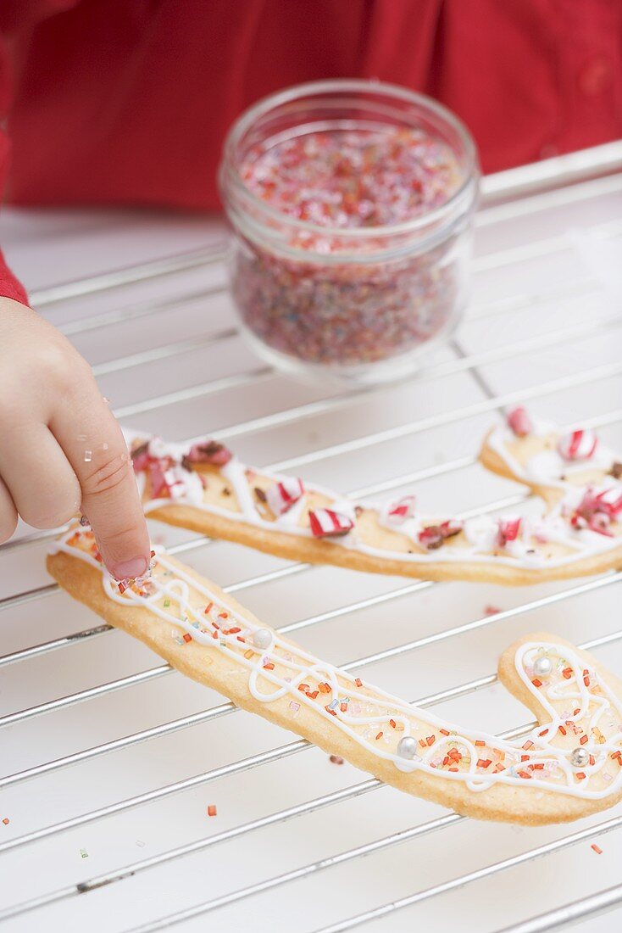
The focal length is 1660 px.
Q1. How far away from the viewer does the jar of sprinkles at <349, 226> sit, in mm?
A1. 482

Q2. How far away from the viewer does the glass jar rim sit, in mm?
A2. 508

Q3. How far away from the viewer does point <336, 396> sit, in mm?
A3. 494

